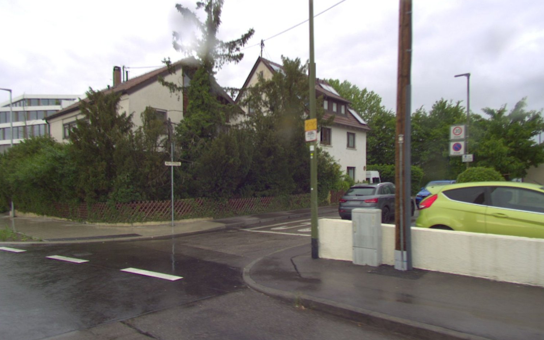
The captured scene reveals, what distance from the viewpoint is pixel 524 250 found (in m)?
4.95

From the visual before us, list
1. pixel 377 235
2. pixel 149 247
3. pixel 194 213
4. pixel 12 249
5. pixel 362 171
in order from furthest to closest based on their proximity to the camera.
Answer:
1. pixel 362 171
2. pixel 194 213
3. pixel 149 247
4. pixel 12 249
5. pixel 377 235

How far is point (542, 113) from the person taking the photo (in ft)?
53.0

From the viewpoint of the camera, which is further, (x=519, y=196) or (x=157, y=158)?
(x=157, y=158)

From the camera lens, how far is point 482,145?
620 inches

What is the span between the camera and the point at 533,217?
6.20 m

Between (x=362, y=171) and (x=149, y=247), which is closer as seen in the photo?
(x=149, y=247)

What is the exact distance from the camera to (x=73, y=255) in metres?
15.4

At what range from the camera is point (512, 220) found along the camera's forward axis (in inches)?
252

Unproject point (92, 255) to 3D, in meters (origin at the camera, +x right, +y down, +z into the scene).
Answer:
(-7.38, 3.40, 14.42)

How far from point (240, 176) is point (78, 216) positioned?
24.2 feet

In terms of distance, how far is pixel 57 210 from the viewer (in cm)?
1740

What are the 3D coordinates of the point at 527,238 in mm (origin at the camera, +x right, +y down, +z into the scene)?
(3503, 918, 5092)

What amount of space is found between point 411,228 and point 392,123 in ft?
130

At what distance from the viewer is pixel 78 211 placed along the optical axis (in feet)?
51.0

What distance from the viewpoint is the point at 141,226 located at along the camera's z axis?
1372cm

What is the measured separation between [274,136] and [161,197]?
5.89 m

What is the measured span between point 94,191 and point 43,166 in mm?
3201

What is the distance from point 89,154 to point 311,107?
434 inches

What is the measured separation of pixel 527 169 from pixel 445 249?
14.8 m

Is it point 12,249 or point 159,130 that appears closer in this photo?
point 12,249

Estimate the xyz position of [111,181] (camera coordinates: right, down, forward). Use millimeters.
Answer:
(-7279, 511, 16027)

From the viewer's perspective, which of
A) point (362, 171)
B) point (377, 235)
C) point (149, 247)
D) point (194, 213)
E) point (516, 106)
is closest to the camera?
point (377, 235)
